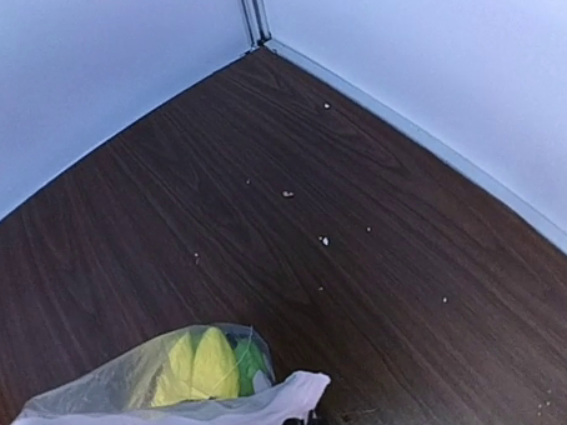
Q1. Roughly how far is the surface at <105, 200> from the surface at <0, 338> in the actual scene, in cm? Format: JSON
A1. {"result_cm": 23.1}

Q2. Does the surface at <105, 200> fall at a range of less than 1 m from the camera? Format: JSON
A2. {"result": true}

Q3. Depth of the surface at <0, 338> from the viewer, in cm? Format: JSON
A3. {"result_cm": 43.5}

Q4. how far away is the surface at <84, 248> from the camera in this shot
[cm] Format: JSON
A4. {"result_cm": 49.3}

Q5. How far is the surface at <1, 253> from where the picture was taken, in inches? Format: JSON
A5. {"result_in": 20.2}

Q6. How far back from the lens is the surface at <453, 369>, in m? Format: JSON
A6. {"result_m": 0.342}

